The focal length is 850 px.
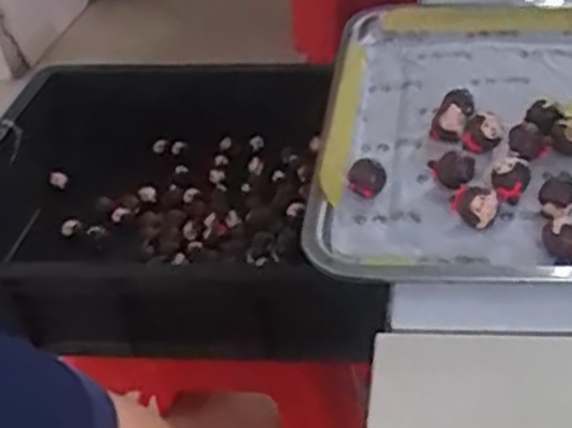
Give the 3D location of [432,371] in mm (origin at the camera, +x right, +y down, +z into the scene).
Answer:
(78, 85, 450)

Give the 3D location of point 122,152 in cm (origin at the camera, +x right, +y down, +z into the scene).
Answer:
(-21.4, -8.1, 115.6)

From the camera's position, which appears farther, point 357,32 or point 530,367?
point 357,32

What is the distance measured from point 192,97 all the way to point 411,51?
51.0 cm

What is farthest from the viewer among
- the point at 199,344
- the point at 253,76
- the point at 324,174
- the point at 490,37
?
the point at 253,76

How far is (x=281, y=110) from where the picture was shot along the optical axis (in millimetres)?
1135

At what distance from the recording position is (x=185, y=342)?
877 mm

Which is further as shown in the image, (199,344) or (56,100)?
(56,100)

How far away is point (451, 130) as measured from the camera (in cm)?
59.0

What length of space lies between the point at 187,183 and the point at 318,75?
21.8 cm

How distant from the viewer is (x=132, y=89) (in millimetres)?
1170

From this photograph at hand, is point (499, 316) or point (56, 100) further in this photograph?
point (56, 100)

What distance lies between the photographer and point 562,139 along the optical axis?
0.569 metres

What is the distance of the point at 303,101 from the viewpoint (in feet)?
3.666

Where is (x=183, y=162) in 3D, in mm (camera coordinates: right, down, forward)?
(-133, -68, 1145)

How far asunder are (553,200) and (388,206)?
10.7 centimetres

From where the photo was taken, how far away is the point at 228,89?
115.9 cm

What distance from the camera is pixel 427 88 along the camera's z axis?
67.2 cm

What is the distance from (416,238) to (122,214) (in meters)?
0.594

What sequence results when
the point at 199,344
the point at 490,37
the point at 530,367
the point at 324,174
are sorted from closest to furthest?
the point at 530,367, the point at 324,174, the point at 490,37, the point at 199,344

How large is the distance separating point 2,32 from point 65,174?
144.1 cm

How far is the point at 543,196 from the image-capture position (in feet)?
1.720

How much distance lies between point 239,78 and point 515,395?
0.791 metres
